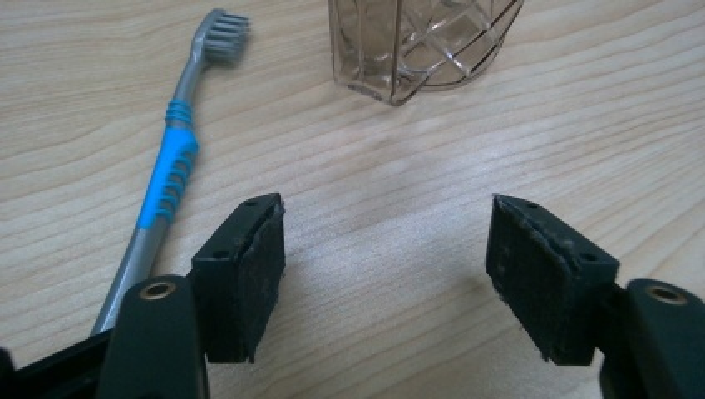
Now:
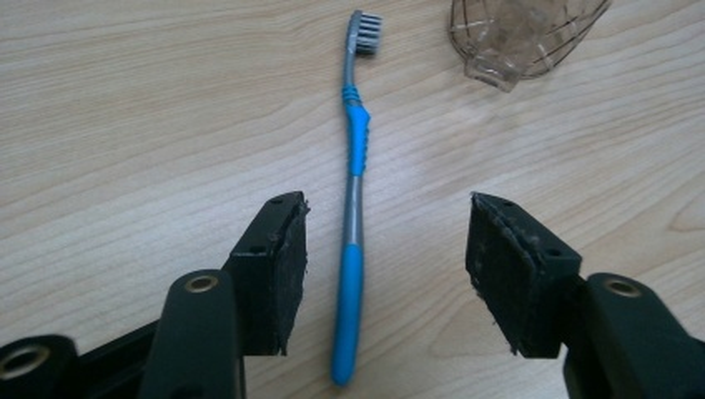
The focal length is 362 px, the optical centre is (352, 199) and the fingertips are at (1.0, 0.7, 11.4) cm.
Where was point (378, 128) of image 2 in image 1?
[217, 158]
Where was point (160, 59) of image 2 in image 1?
out of view
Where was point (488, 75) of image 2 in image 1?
[371, 86]
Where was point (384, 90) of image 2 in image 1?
[239, 107]
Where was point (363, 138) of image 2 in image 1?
[167, 173]
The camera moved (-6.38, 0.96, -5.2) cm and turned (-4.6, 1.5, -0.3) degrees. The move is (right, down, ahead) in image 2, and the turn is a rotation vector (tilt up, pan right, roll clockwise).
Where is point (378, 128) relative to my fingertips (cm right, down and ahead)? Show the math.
Same point in image 1: (217, 158)
Lens distortion: small
With the camera's turn undone = (217, 158) rotated by (4.6, -1.5, 0.3) degrees = (205, 127)
Disparity in x = 205 - 378 = -173 px
Pixels from centre = 205 - 352 = -147 px
Depth = (focal length × move right - pixels from centre × move ahead) / disparity = (362 × (-6.38) - (-147) × (-5.2)) / (-173) = (-2309.56 - 764.4) / (-173) = -3073.96 / (-173) = 17.8 cm
Right of the camera = (x - centre x) × depth / focal length = (378 - 352) × 17.8 / 362 = 1.3 cm
Down from the camera = (y - centre y) × depth / focal length = (128 - 199) × 17.8 / 362 = -3.5 cm
Offset = (right, down, depth) - fingertips = (1.3, -3.5, 17.8) - (1.0, 0.7, 11.4) = (0.3, -4.2, 6.4) cm
Between the fingers? no
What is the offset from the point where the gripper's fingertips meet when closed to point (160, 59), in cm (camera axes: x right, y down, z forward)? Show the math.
Same point in image 1: out of view, so can't triangulate
Estimated depth ≈ 18.6 cm
Right of the camera ≈ -10.0 cm
Down from the camera ≈ -7.3 cm
Offset = (right, down, depth) - fingertips = (-10.0, -7.3, 18.6) - (1.0, 0.7, 11.4) = (-11.0, -8.0, 7.2) cm
Between the fingers? no
